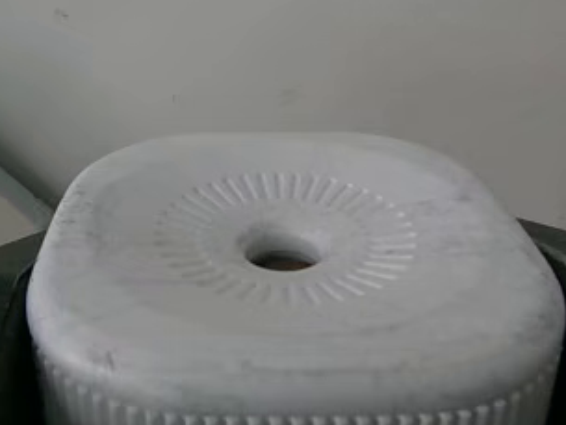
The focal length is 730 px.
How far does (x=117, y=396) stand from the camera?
2.41 inches

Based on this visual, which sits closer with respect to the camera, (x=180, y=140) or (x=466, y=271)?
(x=466, y=271)

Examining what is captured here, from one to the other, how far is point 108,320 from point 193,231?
0.02m

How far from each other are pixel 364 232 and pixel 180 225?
0.069 ft

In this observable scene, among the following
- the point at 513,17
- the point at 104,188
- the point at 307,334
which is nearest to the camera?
the point at 307,334

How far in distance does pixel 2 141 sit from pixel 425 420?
8.16 inches

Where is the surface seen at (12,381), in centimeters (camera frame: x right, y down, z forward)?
(-2.5, 1.6, 6.6)

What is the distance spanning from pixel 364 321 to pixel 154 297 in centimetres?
2.0

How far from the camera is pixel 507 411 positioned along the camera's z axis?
0.07 meters

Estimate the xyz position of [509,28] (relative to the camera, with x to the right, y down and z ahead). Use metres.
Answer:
(0.050, -0.041, 0.165)

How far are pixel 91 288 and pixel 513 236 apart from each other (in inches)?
1.78

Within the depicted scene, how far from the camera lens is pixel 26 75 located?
0.690 feet

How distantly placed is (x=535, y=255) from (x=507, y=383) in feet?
0.06

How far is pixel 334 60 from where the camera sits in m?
0.18

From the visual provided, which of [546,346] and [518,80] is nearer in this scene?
[546,346]

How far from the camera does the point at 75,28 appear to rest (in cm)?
19.3

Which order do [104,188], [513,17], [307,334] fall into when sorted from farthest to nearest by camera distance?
[513,17], [104,188], [307,334]

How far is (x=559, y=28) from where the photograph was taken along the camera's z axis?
16.3 cm

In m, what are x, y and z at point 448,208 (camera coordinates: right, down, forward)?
(0.019, 0.000, 0.089)

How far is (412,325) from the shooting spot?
68 millimetres

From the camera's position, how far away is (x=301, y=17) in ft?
0.57

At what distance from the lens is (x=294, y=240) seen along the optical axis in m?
0.09
